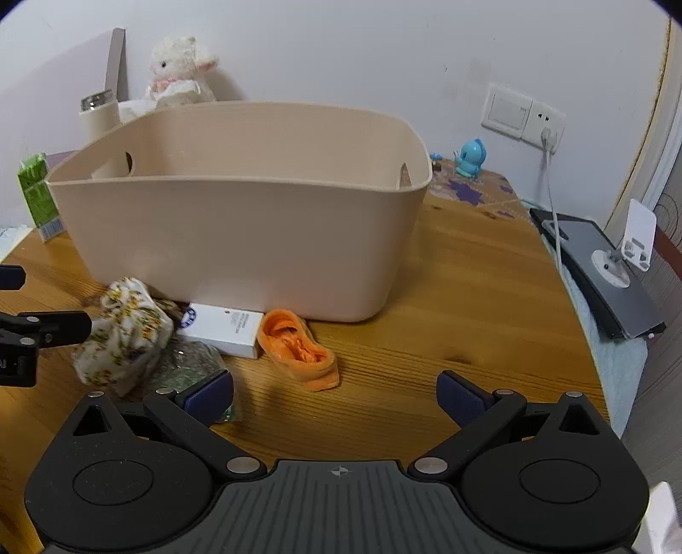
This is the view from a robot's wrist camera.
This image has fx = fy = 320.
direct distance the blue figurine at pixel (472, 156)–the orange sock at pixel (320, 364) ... 463 mm
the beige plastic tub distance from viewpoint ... 154 mm
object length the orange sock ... 64 mm
